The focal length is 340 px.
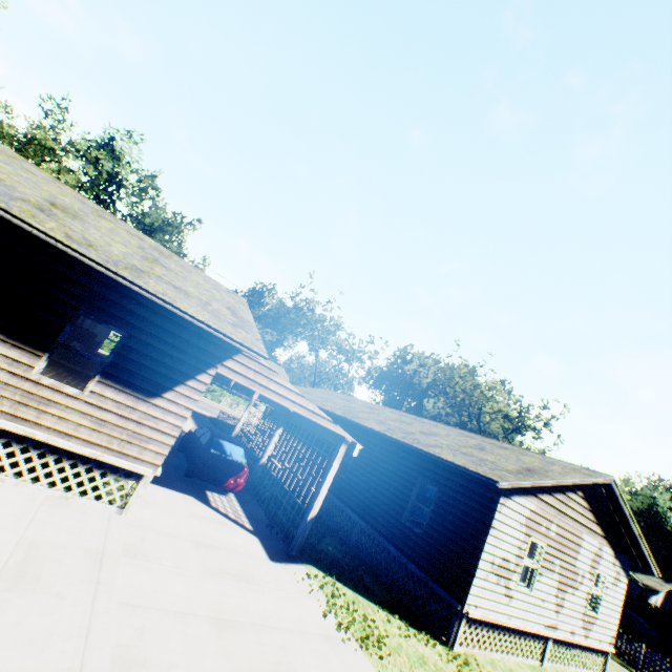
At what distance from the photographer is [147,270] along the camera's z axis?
7863mm

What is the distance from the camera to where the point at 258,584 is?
752 cm

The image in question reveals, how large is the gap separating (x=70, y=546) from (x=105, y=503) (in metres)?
1.99

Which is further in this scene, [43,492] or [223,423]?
[223,423]

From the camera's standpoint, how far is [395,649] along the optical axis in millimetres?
7703

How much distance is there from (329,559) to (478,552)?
15.2ft

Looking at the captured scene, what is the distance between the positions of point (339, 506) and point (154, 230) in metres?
75.5

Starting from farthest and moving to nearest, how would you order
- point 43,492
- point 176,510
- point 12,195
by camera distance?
point 176,510 → point 43,492 → point 12,195

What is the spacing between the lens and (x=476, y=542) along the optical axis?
9820 millimetres

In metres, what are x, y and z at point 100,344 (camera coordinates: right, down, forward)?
(-10.87, 0.41, 15.50)

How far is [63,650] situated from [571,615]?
1544cm

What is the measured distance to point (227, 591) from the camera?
670 centimetres

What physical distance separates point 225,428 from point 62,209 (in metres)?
18.5

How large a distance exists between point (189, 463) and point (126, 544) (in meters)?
5.81

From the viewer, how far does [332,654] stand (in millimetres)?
6418

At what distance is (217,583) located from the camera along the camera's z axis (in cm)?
681

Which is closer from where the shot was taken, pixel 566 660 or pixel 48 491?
pixel 48 491

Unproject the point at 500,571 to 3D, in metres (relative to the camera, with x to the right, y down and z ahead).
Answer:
(4.87, 6.99, 9.96)

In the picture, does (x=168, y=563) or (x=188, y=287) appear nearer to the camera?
(x=168, y=563)

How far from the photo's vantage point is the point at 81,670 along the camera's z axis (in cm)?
392

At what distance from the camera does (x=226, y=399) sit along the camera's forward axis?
43.6 metres

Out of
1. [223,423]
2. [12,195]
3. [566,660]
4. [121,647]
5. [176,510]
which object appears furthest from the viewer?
[223,423]

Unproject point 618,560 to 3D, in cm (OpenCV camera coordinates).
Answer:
(1164, 922, 1382)
